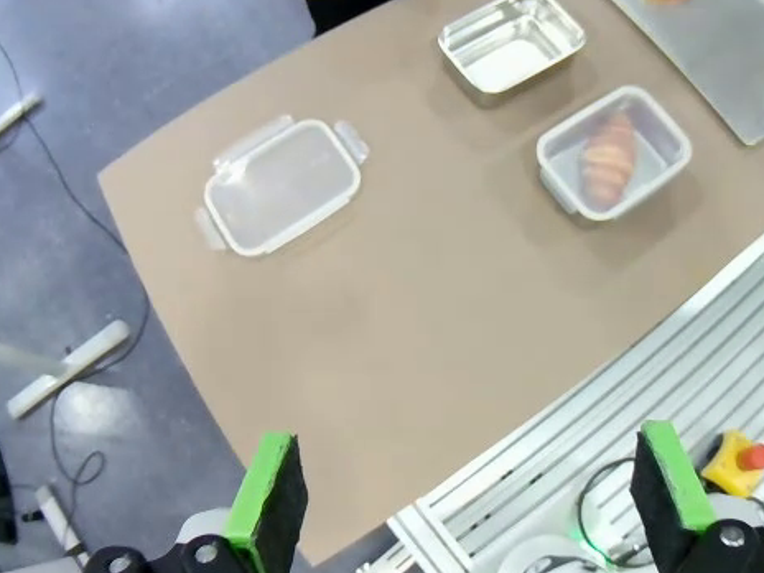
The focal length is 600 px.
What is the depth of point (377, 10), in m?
0.823
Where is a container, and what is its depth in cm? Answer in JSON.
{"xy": [664, 149], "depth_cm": 77.1}
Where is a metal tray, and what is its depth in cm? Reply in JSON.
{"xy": [750, 58], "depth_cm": 86.2}
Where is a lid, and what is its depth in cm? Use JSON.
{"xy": [292, 173], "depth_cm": 73.3}
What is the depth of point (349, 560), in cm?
142.3
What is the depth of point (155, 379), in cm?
149.2
